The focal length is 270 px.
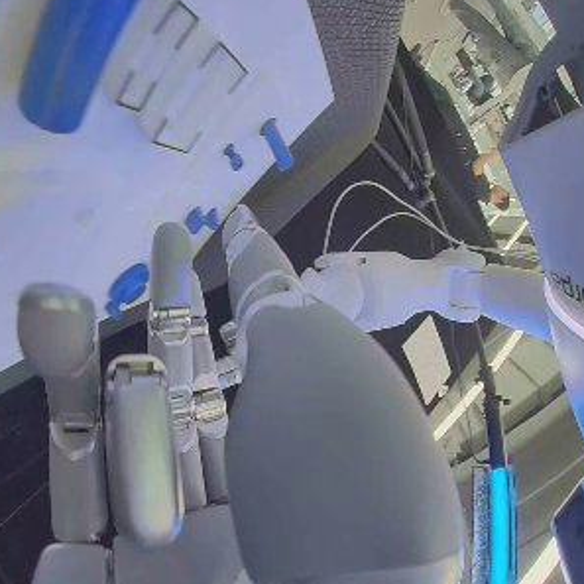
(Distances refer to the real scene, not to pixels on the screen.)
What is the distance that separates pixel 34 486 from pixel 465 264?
1.150 metres

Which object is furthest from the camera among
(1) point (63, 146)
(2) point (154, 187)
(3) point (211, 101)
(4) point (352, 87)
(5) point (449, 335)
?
(5) point (449, 335)

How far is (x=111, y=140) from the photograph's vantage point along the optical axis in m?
0.139

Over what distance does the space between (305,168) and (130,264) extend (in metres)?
0.356

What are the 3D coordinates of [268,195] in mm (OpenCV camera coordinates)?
(-41, -144, 489)

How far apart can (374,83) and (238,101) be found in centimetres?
27.8

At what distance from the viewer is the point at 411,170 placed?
0.754m

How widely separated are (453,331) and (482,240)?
21.41 inches

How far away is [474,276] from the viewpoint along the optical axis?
1.553ft

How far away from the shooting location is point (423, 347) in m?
1.191

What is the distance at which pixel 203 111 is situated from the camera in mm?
167

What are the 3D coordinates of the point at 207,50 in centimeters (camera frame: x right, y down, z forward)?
(-4.4, -11.6, 13.0)

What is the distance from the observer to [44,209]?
0.124 meters

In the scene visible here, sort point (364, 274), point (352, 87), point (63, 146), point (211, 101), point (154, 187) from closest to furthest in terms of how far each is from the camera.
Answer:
point (63, 146), point (211, 101), point (154, 187), point (352, 87), point (364, 274)

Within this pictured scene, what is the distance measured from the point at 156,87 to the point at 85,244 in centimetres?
13.3

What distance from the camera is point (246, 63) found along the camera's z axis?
0.589ft

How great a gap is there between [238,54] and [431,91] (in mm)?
1734

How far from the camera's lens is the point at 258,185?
0.411m

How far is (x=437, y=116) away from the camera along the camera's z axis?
1373mm

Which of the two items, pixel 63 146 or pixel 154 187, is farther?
pixel 154 187

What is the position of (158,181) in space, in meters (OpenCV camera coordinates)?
(-0.115, -0.082, 0.212)

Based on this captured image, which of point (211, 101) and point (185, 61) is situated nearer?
point (185, 61)
